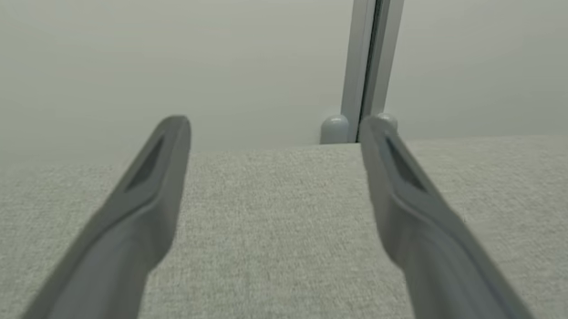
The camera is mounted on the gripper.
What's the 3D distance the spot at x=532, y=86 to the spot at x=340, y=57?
303 millimeters
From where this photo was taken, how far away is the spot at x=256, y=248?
220 millimeters
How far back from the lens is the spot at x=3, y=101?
534 millimeters
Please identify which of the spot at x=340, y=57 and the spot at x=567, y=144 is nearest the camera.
the spot at x=567, y=144
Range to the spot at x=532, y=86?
643 millimeters
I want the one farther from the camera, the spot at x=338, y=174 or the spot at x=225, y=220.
the spot at x=338, y=174
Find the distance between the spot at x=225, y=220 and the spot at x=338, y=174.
80 millimeters
